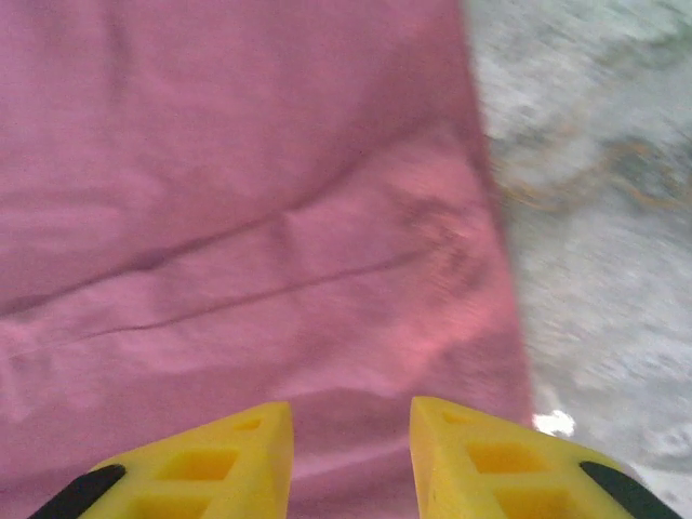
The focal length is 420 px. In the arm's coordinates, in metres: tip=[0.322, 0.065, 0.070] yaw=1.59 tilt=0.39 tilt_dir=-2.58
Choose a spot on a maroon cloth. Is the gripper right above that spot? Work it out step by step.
Maroon cloth: at (251, 216)
Going straight down, the gripper lands at: (384, 343)
Error right in the image ≈ -0.046 m
Error up in the image ≈ 0.045 m
Image right, in the arm's axes = (cos(yaw), sin(yaw)) = (cos(1.59), sin(1.59)) = (-0.019, 1.000)
Image up, in the arm's axes = (-sin(yaw), cos(yaw)) = (-1.000, -0.019)
Move = error right × image right + error up × image up = -0.046 × (-0.019, 1.000) + 0.045 × (-1.000, -0.019) = (-0.044, -0.047) m
Target = tip + move = (0.322, 0.065) + (-0.044, -0.047) = (0.278, 0.018) m
Distance to move = √((-0.044)² + (-0.047)²) = 0.064 m
Lined up (within 0.02 m)? 0.064 ≥ 0.02, so no
